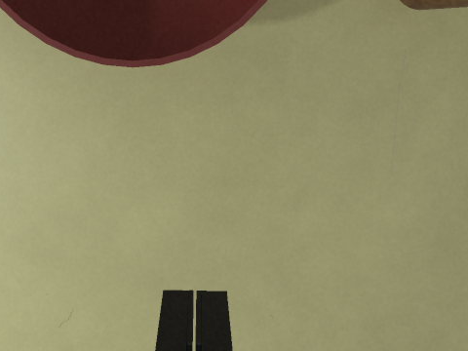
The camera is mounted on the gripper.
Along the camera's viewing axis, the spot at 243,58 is 22.3 cm out.
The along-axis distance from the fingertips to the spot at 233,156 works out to 12.0 cm.
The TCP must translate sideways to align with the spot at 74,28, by 5.8 cm left.
